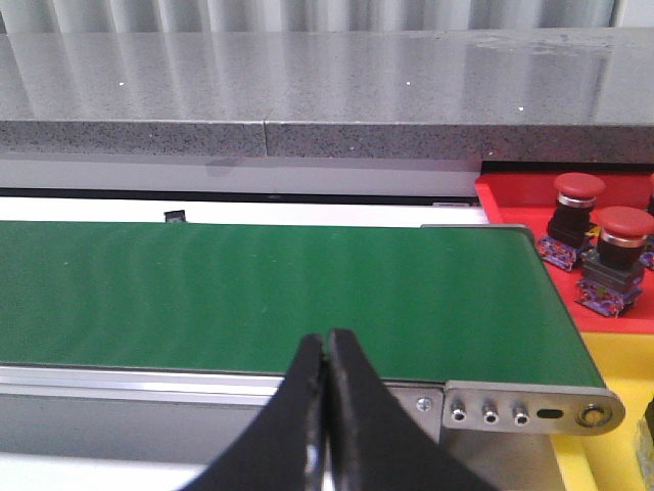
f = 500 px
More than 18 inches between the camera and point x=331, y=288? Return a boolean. false
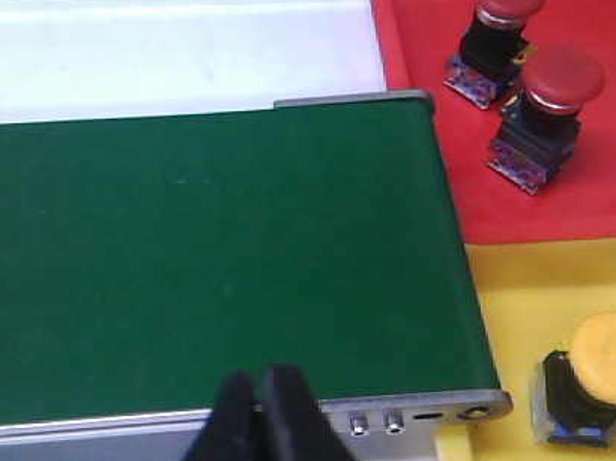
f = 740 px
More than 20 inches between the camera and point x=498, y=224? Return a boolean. false
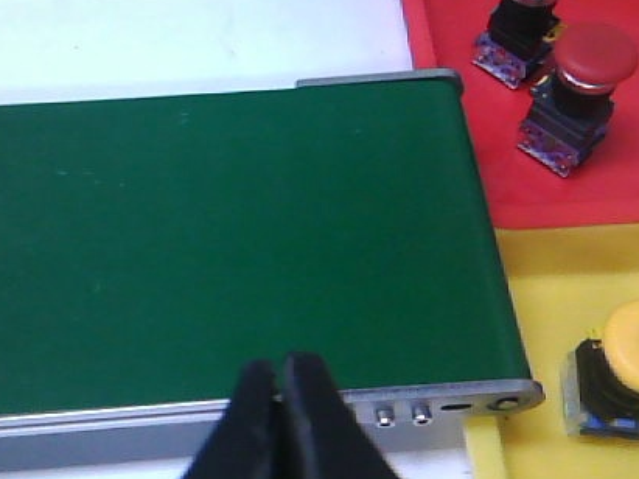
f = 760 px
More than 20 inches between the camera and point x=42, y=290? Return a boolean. false
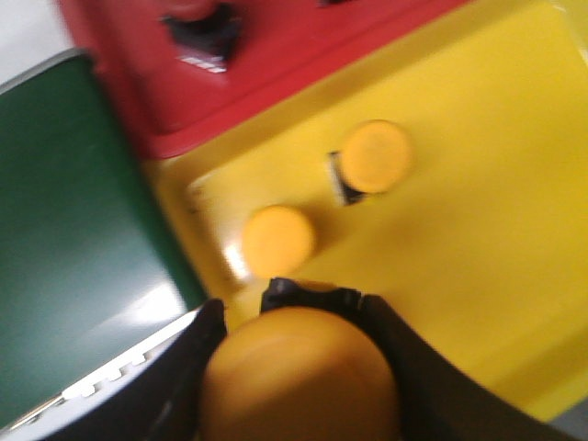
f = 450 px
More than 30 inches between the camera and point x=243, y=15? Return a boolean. false
